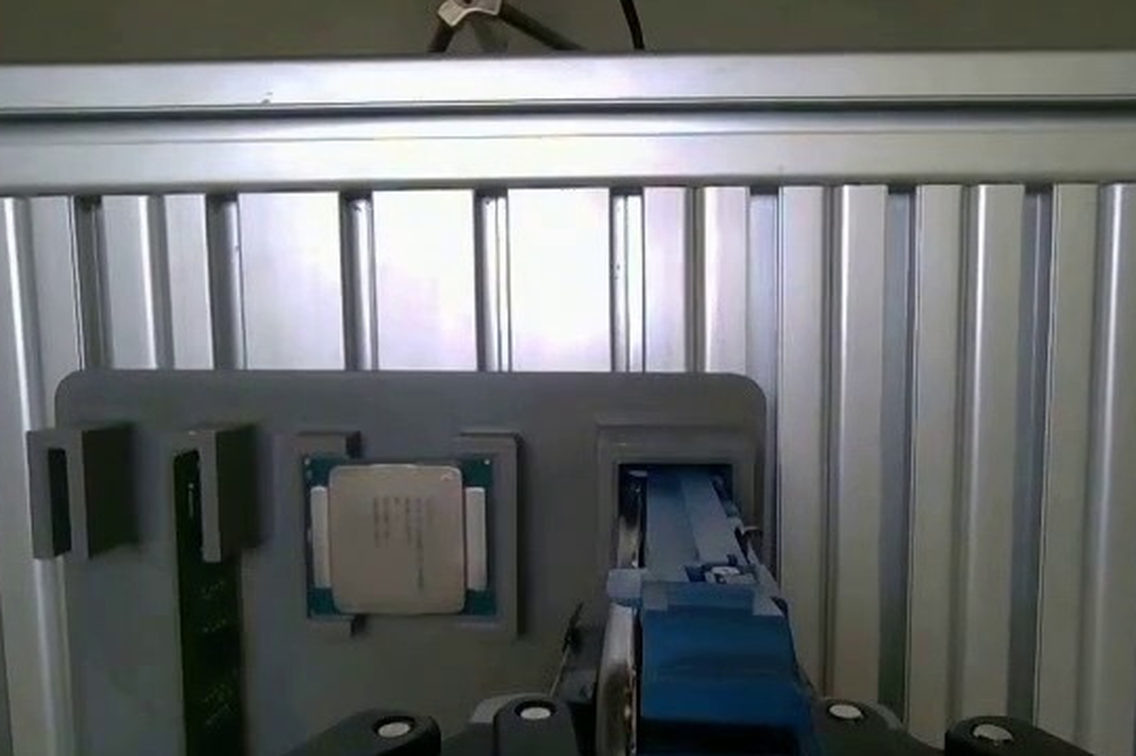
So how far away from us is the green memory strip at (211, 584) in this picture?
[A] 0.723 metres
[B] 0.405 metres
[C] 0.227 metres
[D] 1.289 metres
[C]
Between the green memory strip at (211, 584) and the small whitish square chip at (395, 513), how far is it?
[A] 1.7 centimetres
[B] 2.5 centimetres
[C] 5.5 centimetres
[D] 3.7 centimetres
[C]
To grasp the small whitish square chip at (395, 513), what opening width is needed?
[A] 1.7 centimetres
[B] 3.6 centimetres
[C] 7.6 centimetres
[B]
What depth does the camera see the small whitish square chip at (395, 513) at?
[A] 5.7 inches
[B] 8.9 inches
[B]
